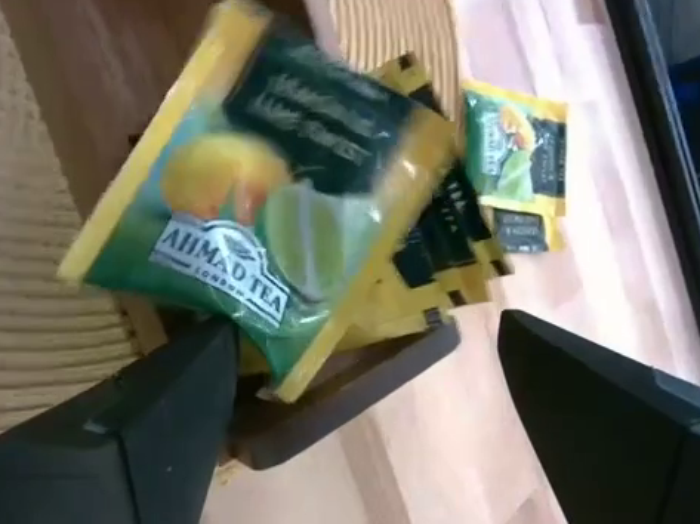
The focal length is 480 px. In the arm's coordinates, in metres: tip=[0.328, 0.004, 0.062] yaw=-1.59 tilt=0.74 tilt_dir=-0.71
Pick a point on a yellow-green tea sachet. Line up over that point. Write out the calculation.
Yellow-green tea sachet: at (271, 234)
Going straight down, the gripper lands at: (342, 338)
Gap right in the picture ≈ -0.026 m
Gap up in the picture ≈ 0.020 m
Picture right, in the arm's axes = (cos(yaw), sin(yaw)) = (cos(-1.59), sin(-1.59)) = (-0.019, -1.000)
Picture up, in the arm's axes = (-sin(yaw), cos(yaw)) = (1.000, -0.019)
Move = gap right × picture right + gap up × picture up = -0.026 × (-0.019, -1.000) + 0.020 × (1.000, -0.019) = (0.020, 0.026) m
New position = tip + move = (0.328, 0.004) + (0.020, 0.026) = (0.348, 0.030) m
Distance to move = √(0.020² + 0.026²) = 0.033 m
Lined up to begin with (within 0.02 m)? 0.033 ≥ 0.02, so no
